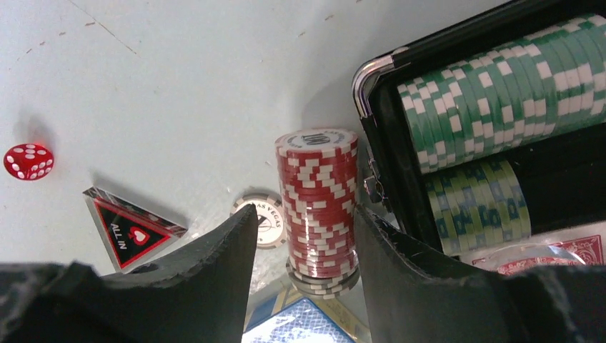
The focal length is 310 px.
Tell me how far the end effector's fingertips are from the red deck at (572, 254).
127 millimetres

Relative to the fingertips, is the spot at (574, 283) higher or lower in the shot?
lower

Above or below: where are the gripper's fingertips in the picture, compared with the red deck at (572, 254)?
above

